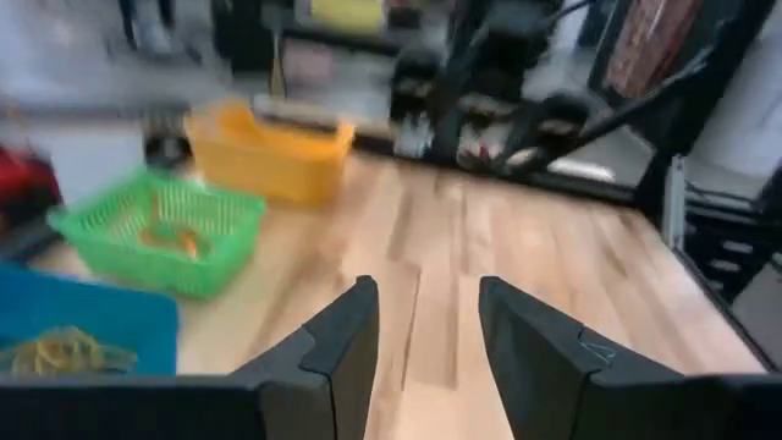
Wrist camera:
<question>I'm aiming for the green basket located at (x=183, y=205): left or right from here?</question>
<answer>left</answer>
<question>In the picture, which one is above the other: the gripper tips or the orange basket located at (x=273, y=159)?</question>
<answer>the orange basket located at (x=273, y=159)</answer>
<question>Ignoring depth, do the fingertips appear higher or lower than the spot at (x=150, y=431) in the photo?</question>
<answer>higher</answer>
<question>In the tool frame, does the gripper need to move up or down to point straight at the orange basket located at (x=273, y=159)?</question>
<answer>down</answer>
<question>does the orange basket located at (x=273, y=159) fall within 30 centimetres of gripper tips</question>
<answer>no</answer>
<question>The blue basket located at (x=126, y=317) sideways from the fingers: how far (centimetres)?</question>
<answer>20.3 centimetres to the left</answer>
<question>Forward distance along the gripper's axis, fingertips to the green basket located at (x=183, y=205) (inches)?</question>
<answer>~12.2 inches</answer>
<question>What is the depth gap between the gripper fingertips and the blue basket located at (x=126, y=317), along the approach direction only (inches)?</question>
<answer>~5.7 inches</answer>
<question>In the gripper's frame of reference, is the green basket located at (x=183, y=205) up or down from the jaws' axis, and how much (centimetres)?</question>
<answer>7.2 centimetres down</answer>
